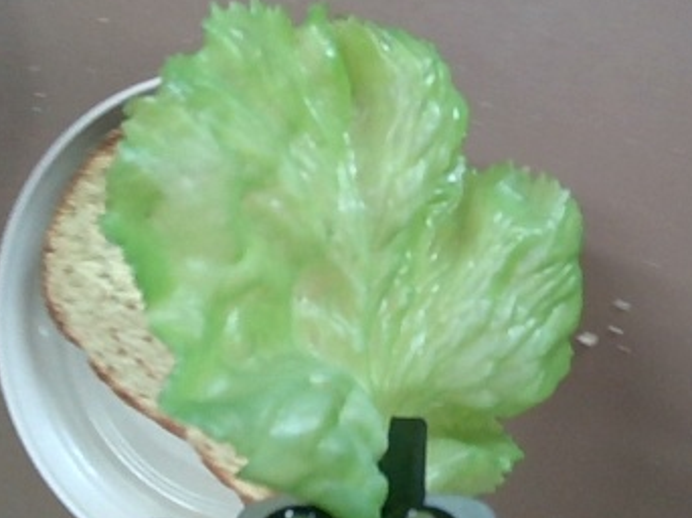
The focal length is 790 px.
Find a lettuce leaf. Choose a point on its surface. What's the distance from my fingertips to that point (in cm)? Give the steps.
Where the fingertips would meet: at (382, 468), depth ~ 16.4 cm
Lettuce leaf: at (338, 272), depth ~ 14.2 cm
Ahead = object depth - fingertip depth = 14.2 - 16.4 = -2.2 cm
Right of the fingertips ~ -0.6 cm
Down from the fingertips ~ -4.4 cm
Straight-line distance = sqrt(ahead**2 + right**2 + down**2) = sqrt((-2.2)**2 + (-0.6)**2 + (-4.4)**2) = 5.0 cm
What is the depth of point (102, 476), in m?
0.316
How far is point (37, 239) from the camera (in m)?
0.316
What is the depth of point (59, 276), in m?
0.313
